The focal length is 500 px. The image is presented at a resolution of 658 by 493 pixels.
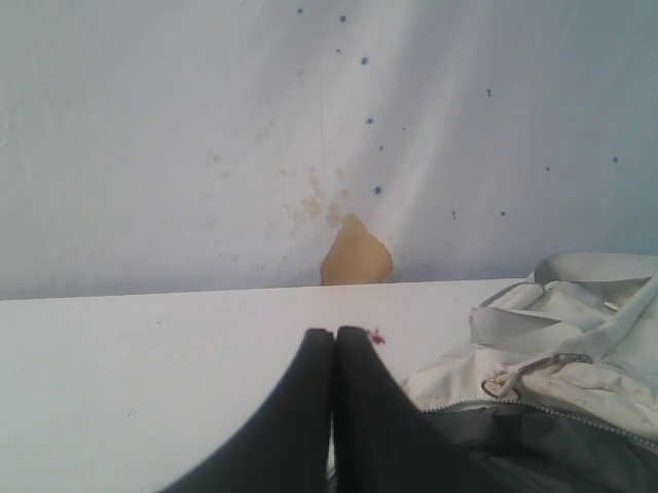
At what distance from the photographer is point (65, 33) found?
0.707 m

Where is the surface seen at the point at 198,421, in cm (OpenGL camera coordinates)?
(-12.2, -18.8, -48.6)

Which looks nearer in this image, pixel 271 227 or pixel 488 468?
pixel 488 468

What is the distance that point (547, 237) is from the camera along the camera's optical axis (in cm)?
78.3

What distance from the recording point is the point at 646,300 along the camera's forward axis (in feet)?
1.539

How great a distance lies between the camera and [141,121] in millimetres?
748

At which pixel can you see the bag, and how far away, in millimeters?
(596, 350), 395 millimeters

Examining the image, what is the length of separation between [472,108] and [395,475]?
0.721 meters

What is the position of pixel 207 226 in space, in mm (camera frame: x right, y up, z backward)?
(-189, -4, -798)

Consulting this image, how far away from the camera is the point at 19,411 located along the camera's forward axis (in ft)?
1.703

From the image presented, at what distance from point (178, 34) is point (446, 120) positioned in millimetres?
397

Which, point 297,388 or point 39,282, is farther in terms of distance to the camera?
point 39,282

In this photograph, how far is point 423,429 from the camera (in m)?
0.076

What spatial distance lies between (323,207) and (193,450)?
0.418 m

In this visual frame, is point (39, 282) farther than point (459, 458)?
Yes

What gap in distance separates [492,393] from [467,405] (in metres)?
0.033

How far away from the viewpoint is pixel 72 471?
0.433 metres

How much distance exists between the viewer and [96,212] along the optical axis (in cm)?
79.4
